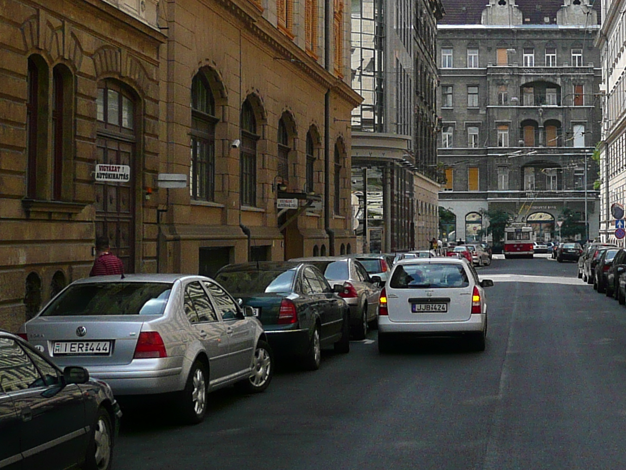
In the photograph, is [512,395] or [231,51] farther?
[231,51]

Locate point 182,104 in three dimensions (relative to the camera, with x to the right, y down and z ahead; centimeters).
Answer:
(-276, -284, 2711)

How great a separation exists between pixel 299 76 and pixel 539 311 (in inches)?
549

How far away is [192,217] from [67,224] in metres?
6.90

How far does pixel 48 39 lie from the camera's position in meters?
20.2

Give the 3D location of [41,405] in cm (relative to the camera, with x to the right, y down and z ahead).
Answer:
(-172, 109, 847)

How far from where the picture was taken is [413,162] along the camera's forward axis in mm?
75620

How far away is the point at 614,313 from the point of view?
96.0 feet

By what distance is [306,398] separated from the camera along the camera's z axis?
46.7ft

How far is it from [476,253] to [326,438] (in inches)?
2452

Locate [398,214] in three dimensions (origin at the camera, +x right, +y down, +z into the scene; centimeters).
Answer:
(503, -119, 7201)

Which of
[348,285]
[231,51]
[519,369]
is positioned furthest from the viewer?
[231,51]

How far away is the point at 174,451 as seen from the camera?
35.9 ft

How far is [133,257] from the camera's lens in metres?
25.4

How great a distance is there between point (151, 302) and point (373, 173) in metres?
56.8

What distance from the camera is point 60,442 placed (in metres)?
8.67

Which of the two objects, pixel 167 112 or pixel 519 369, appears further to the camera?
pixel 167 112

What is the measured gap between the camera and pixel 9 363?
847 centimetres

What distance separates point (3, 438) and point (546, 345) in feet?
44.9

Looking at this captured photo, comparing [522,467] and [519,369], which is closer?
[522,467]

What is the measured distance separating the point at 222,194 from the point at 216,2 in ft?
15.5

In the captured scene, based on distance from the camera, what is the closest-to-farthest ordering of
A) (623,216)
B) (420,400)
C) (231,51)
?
1. (420,400)
2. (231,51)
3. (623,216)

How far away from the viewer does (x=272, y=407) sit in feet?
44.8
